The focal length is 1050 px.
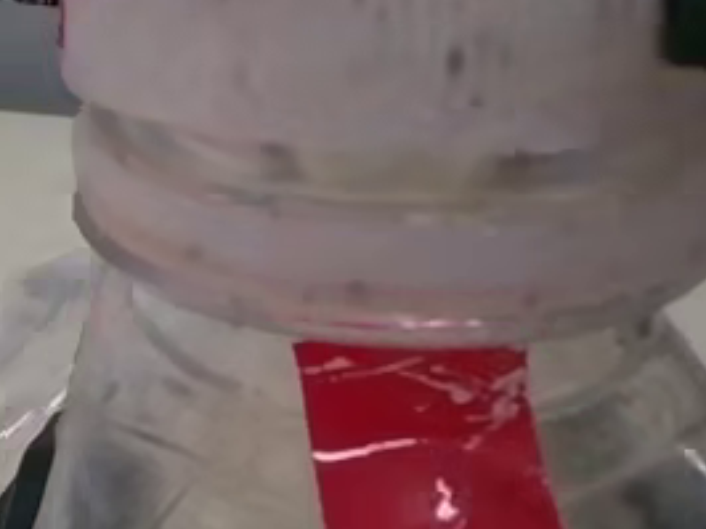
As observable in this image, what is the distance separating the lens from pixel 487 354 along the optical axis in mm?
58

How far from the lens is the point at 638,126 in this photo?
58 millimetres

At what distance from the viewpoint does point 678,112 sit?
6.0cm

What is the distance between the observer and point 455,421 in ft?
0.189

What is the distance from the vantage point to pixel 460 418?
58 millimetres

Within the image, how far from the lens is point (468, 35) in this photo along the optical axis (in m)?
0.051

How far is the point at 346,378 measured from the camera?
57 millimetres

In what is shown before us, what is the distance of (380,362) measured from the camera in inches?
2.26
